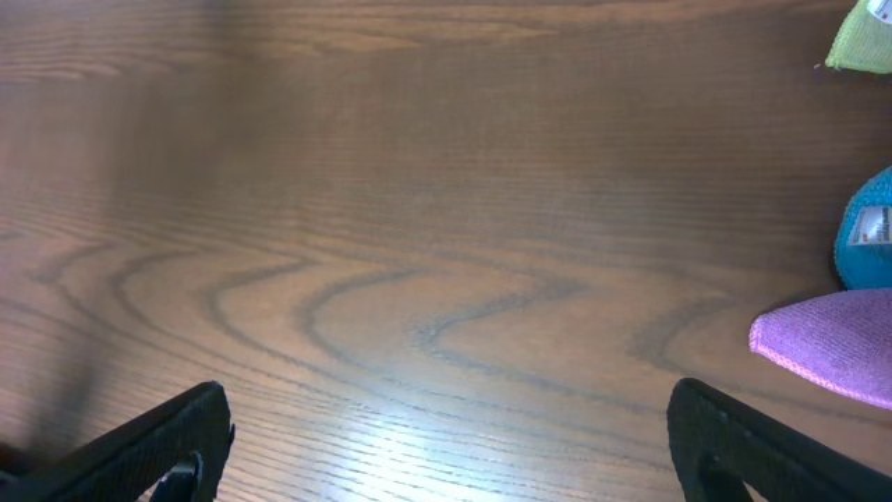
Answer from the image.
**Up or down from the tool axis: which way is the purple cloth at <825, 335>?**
Down.

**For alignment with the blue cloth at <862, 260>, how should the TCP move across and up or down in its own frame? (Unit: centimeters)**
Right 21.4 cm / down 2.9 cm.

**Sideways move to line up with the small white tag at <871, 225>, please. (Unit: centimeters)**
Right 21.7 cm.

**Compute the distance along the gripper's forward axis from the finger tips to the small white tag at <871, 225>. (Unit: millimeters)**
142 mm.

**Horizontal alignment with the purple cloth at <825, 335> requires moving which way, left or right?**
Right.

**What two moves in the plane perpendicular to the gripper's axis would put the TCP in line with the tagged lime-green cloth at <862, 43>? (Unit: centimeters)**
Right 22.4 cm / up 7.1 cm.

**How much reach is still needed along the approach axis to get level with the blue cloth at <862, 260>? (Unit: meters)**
0.136 m.

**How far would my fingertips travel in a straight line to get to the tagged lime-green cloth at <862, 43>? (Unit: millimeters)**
306 mm.

